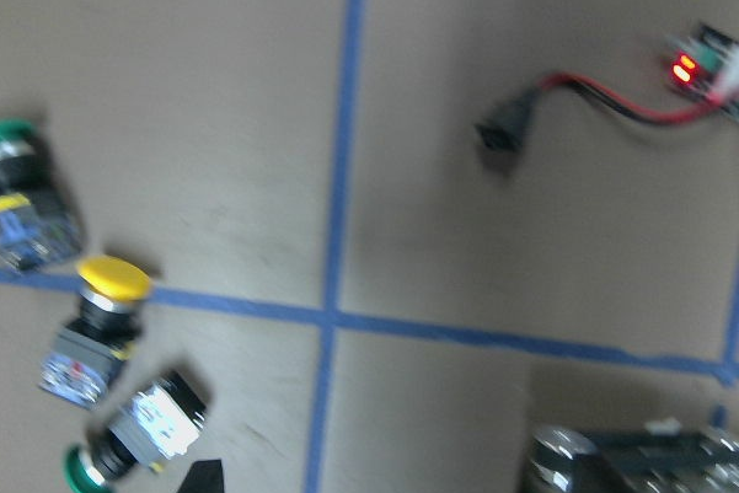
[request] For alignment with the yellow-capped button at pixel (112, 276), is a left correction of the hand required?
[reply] yes
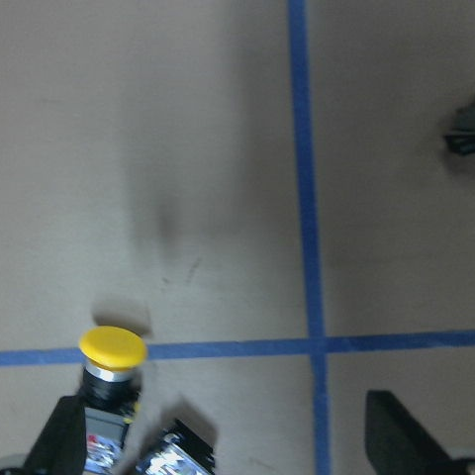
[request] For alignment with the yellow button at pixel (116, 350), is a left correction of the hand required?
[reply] yes
